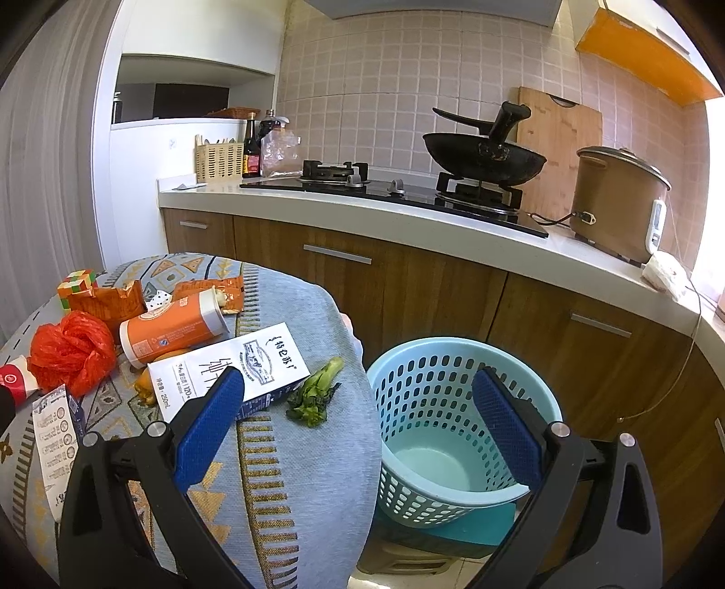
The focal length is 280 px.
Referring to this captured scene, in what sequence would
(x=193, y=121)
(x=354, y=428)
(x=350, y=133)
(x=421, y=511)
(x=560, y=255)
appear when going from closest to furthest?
(x=354, y=428)
(x=421, y=511)
(x=560, y=255)
(x=193, y=121)
(x=350, y=133)

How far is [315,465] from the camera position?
0.184m

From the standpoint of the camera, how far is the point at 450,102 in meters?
0.770

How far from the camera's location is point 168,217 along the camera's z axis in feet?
2.398

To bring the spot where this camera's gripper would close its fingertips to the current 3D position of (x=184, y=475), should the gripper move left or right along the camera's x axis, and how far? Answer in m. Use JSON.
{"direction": "left", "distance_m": 0.052}

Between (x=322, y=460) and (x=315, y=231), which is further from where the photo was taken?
(x=315, y=231)

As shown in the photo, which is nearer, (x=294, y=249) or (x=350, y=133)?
(x=294, y=249)

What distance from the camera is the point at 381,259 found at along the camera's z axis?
487mm

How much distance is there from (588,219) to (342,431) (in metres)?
0.639

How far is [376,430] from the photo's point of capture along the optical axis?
9.14 inches

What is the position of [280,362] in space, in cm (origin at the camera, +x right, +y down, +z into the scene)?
(-6.9, 5.7, 22.7)

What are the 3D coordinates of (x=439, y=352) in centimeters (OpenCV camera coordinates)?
(12.2, 9.0, 42.3)

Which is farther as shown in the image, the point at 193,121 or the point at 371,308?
the point at 193,121

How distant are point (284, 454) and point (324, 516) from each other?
5.9 cm

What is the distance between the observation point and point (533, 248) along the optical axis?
0.353m

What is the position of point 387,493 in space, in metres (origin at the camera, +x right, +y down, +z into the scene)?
(0.034, 0.264, 0.303)

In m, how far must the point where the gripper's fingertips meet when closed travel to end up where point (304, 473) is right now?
0.117

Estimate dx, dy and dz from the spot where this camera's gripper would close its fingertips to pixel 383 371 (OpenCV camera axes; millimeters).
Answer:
(28, 66, 238)

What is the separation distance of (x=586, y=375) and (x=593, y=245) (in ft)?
0.952

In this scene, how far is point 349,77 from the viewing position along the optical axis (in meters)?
0.863

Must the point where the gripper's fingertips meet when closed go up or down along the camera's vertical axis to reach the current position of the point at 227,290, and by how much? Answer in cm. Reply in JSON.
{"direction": "up", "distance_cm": 4.2}

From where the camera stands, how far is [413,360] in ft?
1.357

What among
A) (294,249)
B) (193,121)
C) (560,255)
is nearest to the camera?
(560,255)

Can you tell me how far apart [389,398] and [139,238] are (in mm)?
883

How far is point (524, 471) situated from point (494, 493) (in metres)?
0.203

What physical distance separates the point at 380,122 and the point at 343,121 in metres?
0.157

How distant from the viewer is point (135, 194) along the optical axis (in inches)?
24.45
